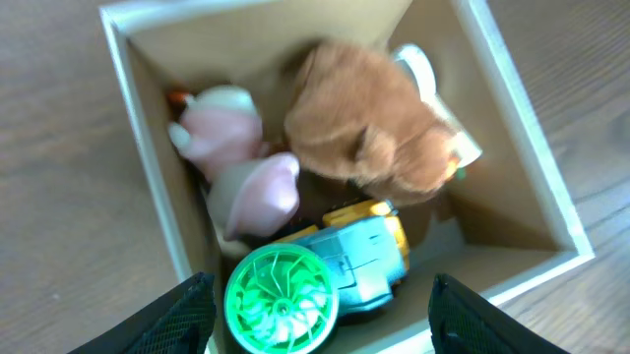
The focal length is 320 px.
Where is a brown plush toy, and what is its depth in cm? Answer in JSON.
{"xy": [368, 137], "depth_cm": 17.0}
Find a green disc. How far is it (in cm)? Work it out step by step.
Location: (281, 293)
Endpoints: (225, 298), (338, 298)
Size in the image = 338 − 225 = 113 px
Physical size ≈ 5.0 cm
Distance = focal length × physical size ÷ size in the image = 320 × 5.0 ÷ 113 = 14.2 cm
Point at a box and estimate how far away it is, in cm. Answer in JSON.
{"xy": [506, 240], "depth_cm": 20.7}
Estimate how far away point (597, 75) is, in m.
0.31
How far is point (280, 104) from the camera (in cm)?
25.3
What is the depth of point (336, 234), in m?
0.17
